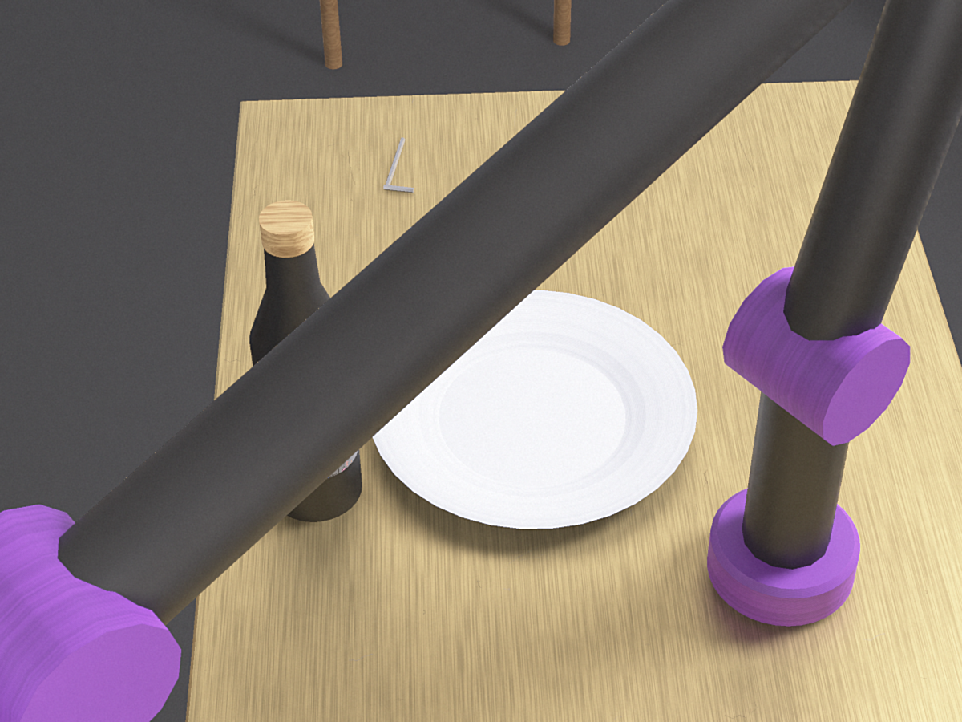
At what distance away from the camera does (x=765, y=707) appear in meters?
1.063

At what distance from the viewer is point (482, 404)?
1233mm

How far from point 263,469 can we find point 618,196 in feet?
0.598

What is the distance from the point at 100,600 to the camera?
2.201ft

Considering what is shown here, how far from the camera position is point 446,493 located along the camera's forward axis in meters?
1.163

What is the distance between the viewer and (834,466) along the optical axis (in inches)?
40.70

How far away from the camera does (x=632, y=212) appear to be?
4.527 ft

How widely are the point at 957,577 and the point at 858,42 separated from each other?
2010mm

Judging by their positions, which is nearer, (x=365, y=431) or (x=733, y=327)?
(x=365, y=431)

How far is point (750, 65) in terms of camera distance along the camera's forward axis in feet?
2.465

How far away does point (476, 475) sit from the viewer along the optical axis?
1187 millimetres

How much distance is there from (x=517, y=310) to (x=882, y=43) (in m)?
0.450

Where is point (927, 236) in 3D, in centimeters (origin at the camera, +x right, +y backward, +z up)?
(65.4, -265.5, 18.2)

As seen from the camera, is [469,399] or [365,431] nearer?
[365,431]

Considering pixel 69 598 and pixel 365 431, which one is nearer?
pixel 69 598

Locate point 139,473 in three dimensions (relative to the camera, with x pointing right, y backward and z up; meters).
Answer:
(-0.131, -0.698, -0.043)

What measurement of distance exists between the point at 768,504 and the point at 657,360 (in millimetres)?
210
